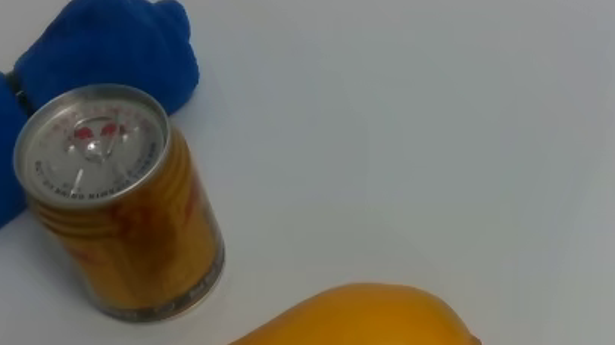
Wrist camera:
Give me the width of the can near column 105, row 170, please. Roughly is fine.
Something like 6 cm.
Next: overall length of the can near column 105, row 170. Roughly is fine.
close to 11 cm
